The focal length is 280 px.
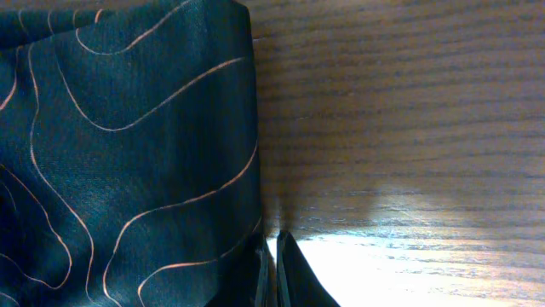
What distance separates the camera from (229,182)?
0.279 feet

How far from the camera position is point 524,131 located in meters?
0.076

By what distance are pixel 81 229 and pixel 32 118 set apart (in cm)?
4.5

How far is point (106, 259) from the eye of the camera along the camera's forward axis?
4.31 inches

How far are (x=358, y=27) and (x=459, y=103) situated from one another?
0.036 meters

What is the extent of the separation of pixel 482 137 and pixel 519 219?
0.028m

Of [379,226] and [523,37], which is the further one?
[379,226]

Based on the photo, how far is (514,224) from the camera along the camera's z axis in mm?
83

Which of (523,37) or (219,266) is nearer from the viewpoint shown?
(523,37)

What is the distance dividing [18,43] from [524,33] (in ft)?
0.515

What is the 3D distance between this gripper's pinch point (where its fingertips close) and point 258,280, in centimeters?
2.6

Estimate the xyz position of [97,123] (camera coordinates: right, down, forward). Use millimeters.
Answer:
(-59, -10, 94)

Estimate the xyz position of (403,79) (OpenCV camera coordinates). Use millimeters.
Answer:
(38, -21, 79)

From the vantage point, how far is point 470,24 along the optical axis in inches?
2.83

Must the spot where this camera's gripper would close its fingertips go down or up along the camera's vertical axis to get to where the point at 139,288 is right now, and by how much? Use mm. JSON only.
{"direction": "down", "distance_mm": 18}

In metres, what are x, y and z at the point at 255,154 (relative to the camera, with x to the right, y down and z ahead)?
(-0.004, 0.001, 0.088)

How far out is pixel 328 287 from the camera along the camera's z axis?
0.103 meters

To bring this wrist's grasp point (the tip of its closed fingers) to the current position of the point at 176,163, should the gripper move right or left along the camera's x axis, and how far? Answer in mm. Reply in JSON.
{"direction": "left", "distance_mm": 29}

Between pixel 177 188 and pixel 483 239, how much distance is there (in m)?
0.098

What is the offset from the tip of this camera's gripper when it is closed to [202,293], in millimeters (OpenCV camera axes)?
(-24, 16, 4)

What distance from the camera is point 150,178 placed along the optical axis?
0.091m

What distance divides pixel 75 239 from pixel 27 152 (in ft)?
0.125

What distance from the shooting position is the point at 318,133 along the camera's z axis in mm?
88

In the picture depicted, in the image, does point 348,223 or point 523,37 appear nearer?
point 523,37

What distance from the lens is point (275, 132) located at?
0.091m
